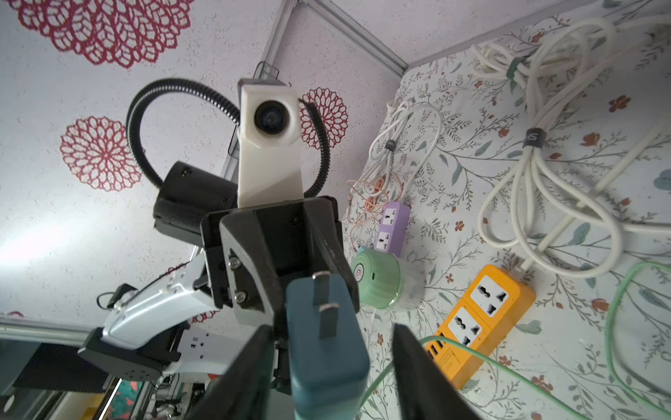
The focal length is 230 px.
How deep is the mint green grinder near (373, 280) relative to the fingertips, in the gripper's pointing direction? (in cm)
21.3 cm
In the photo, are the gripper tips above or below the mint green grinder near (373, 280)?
below
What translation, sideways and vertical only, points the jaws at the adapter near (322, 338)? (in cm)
left 0.4 cm / up 1.4 cm
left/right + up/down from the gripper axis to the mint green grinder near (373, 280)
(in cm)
right 6.1 cm / down 16.9 cm
